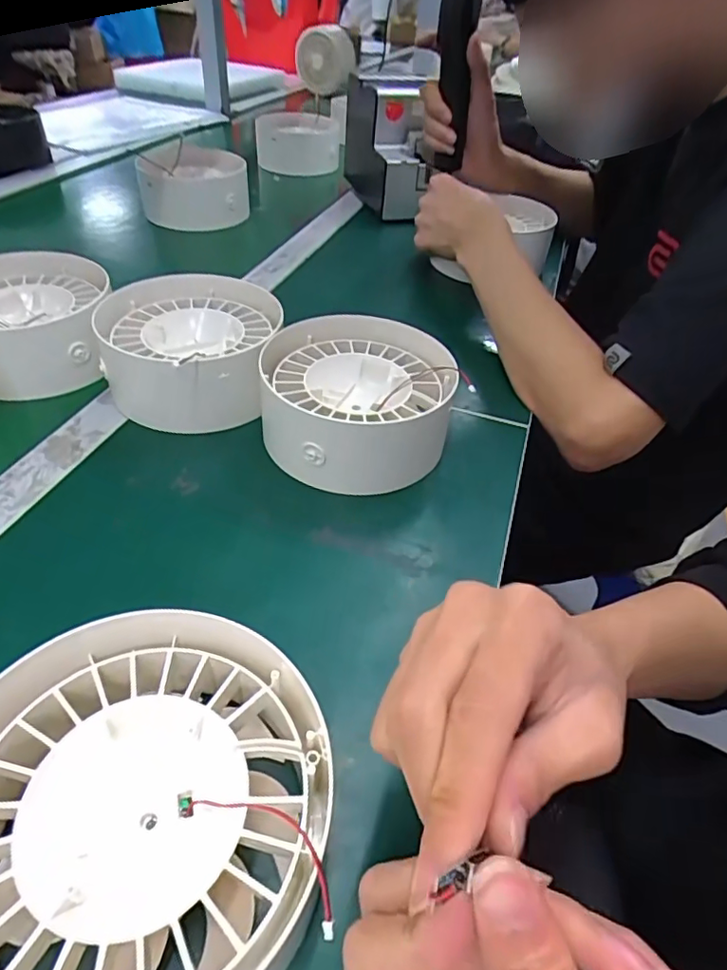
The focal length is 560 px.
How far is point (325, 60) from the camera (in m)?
1.41
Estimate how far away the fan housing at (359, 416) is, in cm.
41.6
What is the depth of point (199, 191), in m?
0.72
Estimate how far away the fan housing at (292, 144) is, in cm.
97.0
